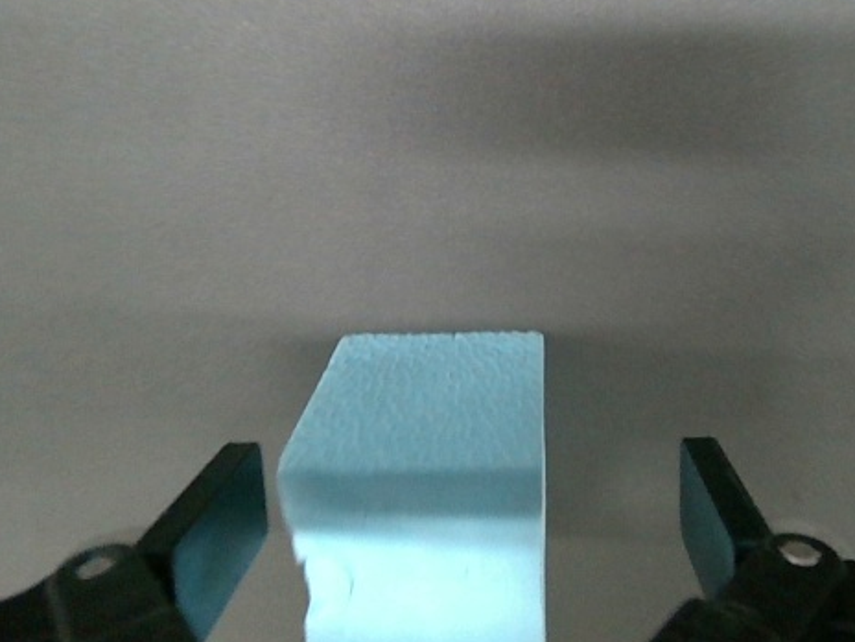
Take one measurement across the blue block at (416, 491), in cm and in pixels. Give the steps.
Real size: about 5.5 cm
Endpoints: (279, 491), (544, 491)
Size in pixels = 544 - 279 = 265 px
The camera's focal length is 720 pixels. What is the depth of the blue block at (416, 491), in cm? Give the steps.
Distance from the camera = focal length * real size / size in pixels = 720 * 5.5 / 265 = 14.9 cm
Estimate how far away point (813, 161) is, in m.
0.179
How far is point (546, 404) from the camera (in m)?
0.204
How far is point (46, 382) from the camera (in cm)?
20.7
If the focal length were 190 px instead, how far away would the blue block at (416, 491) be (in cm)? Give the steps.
Distance from the camera = focal length * real size / size in pixels = 190 * 5.5 / 265 = 3.9 cm
